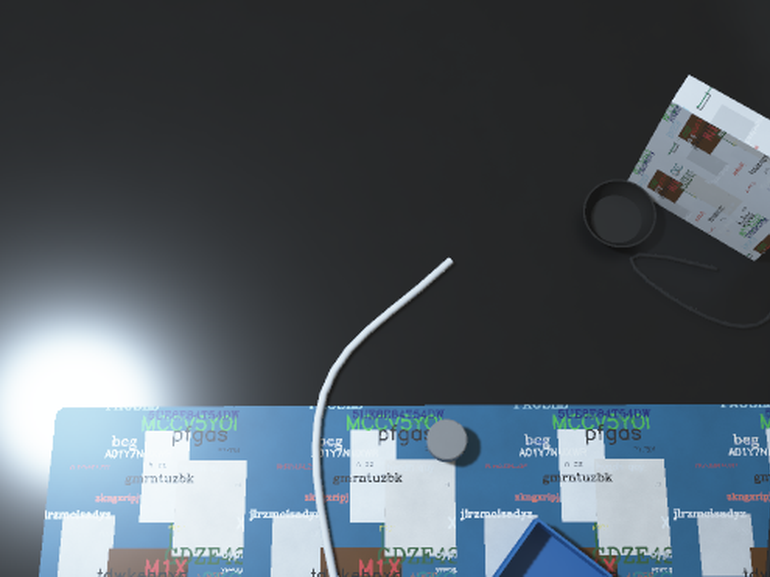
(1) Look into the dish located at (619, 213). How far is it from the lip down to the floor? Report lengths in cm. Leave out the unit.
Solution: 1.4
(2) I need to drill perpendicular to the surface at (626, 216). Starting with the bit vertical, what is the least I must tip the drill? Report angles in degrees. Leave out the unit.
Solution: 0
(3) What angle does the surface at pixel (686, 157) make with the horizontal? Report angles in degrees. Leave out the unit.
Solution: 90
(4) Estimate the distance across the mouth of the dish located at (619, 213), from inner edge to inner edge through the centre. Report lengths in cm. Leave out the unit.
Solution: 5.9
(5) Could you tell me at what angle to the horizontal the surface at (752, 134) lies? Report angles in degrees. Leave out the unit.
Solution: 1
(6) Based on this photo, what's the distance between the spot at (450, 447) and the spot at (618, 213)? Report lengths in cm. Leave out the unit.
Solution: 25.3
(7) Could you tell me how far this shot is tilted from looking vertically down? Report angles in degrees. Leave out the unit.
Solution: 16
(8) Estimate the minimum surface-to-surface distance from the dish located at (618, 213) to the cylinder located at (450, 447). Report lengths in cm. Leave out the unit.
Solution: 19.7
